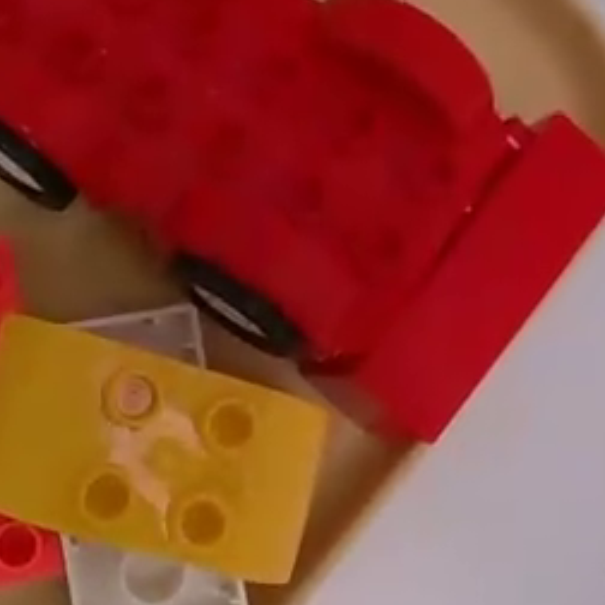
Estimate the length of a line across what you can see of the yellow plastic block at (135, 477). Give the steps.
True size ≈ 3.0 cm
Edge pixels: (117, 542), (169, 360)
Size in pixels = √((169 − 117)² + (542 − 360)²) = 189 px
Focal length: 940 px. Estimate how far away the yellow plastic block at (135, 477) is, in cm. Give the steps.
Depth = focal length × true size / size in pixels = 940 × 3.0 / 189 = 14.9 cm
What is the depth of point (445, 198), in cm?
16.4
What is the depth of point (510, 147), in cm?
17.1
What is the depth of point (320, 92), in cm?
15.9
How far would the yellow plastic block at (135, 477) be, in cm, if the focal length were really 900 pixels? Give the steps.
Depth = focal length × true size / size in pixels = 900 × 3.0 / 189 = 14.3 cm
